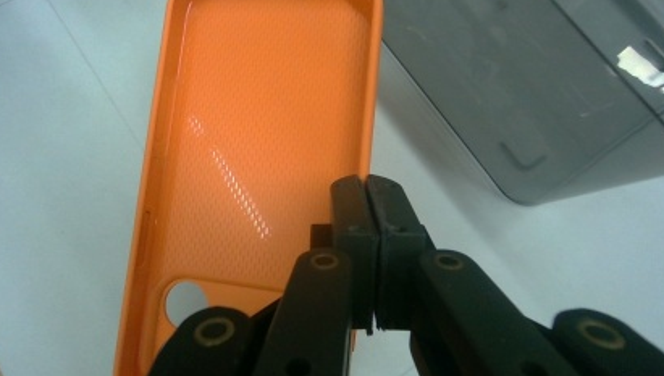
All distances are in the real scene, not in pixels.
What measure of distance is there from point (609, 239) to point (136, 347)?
0.237 m

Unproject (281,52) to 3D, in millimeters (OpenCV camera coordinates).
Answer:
(-15, -41, 105)

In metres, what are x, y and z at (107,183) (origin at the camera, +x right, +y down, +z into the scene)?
(-0.123, -0.003, 0.190)

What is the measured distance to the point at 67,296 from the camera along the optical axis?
0.579 feet

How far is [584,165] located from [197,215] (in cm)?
21.5

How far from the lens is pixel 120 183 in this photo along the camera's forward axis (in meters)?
0.191

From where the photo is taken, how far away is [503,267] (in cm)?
19.3

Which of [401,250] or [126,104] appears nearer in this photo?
[401,250]

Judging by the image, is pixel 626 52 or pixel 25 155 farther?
pixel 626 52

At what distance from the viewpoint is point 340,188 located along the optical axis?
0.091m

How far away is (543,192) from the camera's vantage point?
20.1cm

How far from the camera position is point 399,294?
7.5 centimetres

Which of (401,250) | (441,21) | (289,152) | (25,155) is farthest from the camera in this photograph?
(441,21)

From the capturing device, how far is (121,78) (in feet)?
0.669

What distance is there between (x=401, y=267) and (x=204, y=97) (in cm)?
7.8

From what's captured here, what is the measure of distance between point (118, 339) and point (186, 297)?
0.284 feet

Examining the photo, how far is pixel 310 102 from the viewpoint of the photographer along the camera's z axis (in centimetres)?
10.2

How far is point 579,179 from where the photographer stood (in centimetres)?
20.4

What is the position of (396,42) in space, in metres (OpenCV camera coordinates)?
(0.040, -0.090, 0.217)

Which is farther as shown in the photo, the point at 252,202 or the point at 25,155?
the point at 25,155

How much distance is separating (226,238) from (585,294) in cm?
19.7

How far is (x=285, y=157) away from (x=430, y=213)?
121 millimetres

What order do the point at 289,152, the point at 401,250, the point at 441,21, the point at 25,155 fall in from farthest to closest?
the point at 441,21 → the point at 25,155 → the point at 289,152 → the point at 401,250
